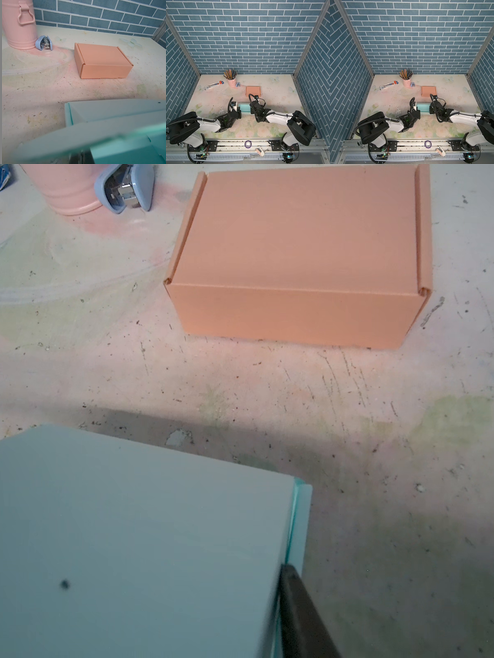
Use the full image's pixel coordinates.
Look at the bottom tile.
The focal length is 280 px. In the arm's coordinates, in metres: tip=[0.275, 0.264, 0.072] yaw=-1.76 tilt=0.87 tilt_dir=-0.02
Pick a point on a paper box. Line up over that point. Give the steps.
Paper box: pixel (59, 527)
Spot straight below the gripper: (243, 581)
Offset right in the image ≈ -0.065 m
Offset up in the image ≈ 0.016 m
Image right, in the arm's axes = (cos(yaw), sin(yaw)) = (cos(-1.76), sin(-1.76)) = (-0.188, -0.982)
Image up, in the arm's axes = (-sin(yaw), cos(yaw)) = (0.982, -0.188)
Move = offset right · image right + offset up · image up = -0.065 · (-0.188, -0.982) + 0.016 · (0.982, -0.188) = (0.028, 0.061) m
Target = tip + move = (0.275, 0.264) + (0.028, 0.061) = (0.303, 0.325) m
Length of the move = √(0.028² + 0.061²) = 0.067 m
Lined up before moving (within 0.02 m)? 0.067 ≥ 0.02, so no
